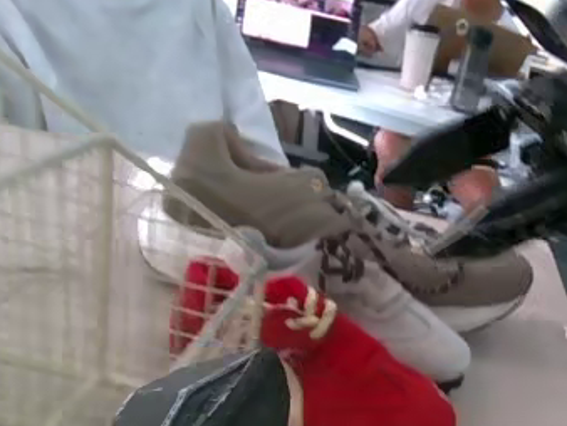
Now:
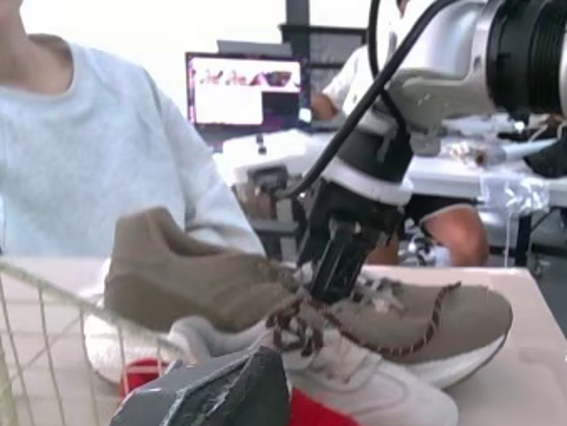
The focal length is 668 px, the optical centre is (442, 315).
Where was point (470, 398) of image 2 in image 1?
[481, 348]
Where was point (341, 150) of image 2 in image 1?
moved
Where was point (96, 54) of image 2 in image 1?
out of view
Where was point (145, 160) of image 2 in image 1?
[194, 64]
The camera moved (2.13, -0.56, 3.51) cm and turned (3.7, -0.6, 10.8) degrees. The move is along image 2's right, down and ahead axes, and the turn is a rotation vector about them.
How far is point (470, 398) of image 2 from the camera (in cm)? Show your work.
In image 1: (481, 348)
Lens distortion: small
Corrected for the turn = (481, 348) rotated by (-3.7, 0.6, -10.8) degrees = (498, 383)
Shift in x = 498 − 470 = 28 px
Pixels from centre = 498 − 442 = 56 px
Depth = (focal length × move right − pixels from centre × move ahead) ÷ shift = (668 × 2.13 − 56 × 3.51) ÷ 28 = (1422.84 − 196.56) ÷ 28 = 1226.28 ÷ 28 = 43.8 cm
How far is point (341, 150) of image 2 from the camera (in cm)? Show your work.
In image 1: it moved, so can't triangulate
Depth by eye ≈ 38.1 cm
